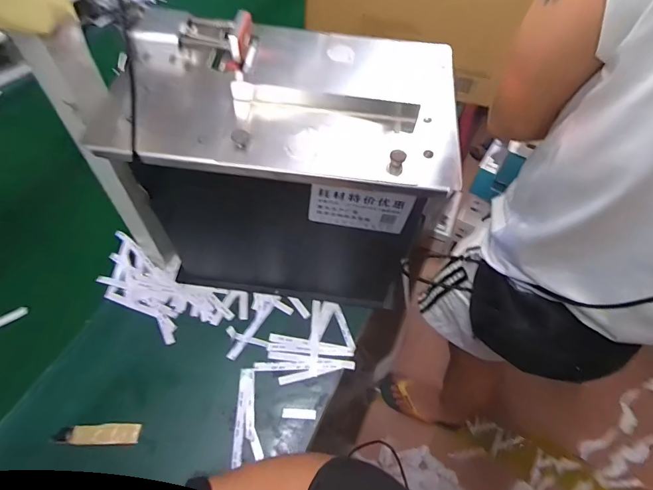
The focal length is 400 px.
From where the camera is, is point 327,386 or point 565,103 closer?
point 565,103

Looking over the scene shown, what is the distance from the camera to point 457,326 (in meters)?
0.765

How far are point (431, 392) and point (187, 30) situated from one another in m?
1.140

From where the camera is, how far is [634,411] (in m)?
1.332

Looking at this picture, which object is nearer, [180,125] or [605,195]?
[605,195]

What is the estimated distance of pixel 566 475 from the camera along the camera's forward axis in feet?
3.739

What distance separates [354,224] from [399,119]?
116 millimetres

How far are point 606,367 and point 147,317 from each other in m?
0.644

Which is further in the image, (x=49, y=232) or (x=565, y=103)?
(x=49, y=232)

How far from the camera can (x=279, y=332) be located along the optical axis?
1.875ft

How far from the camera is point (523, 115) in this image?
1.403 feet

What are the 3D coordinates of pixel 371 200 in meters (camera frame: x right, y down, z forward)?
(0.045, -0.044, 0.395)

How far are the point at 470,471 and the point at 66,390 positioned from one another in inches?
43.14

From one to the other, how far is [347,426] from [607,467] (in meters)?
0.818

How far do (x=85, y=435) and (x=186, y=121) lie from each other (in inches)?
15.23

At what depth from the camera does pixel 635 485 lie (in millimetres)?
1111

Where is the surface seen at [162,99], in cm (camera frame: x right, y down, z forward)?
(-16.5, -14.6, 40.2)

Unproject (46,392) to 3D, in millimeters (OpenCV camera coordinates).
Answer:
(-358, 189, 510)

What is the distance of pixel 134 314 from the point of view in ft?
1.863

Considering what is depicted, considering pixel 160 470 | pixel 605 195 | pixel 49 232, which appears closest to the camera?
pixel 605 195

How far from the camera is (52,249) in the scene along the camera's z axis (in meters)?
0.658

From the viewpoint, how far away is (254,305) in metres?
0.590

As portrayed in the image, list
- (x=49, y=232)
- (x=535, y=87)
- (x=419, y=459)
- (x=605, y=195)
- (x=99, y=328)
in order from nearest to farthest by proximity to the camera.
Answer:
(x=605, y=195) < (x=535, y=87) < (x=99, y=328) < (x=49, y=232) < (x=419, y=459)
